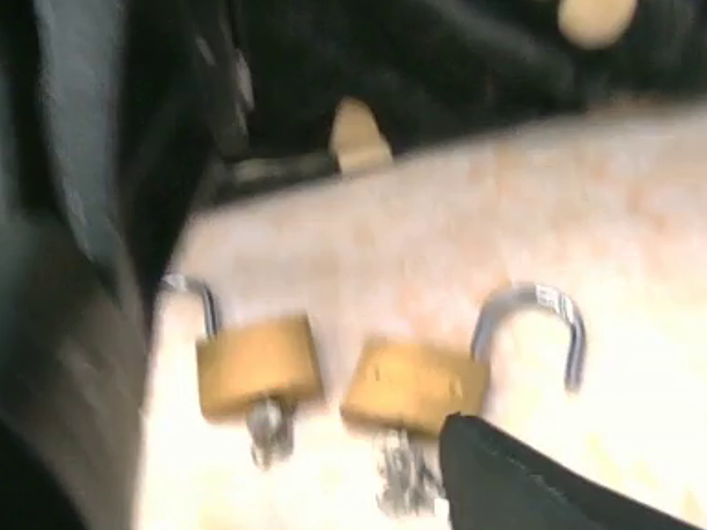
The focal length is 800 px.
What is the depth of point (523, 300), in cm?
44.8
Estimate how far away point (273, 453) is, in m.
0.416
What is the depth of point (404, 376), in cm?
41.1
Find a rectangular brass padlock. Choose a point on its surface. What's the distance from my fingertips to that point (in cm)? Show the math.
Where the fingertips would meet: at (225, 430), depth ~ 14.9 cm
Rectangular brass padlock: at (417, 383), depth ~ 40.6 cm
Ahead = object depth - fingertip depth = 40.6 - 14.9 = 25.7 cm
Right of the fingertips ~ 9.0 cm
Down from the fingertips ~ 1.2 cm
Distance = sqrt(ahead**2 + right**2 + down**2) = sqrt(25.7**2 + 9.0**2 + 1.2**2) = 27.3 cm
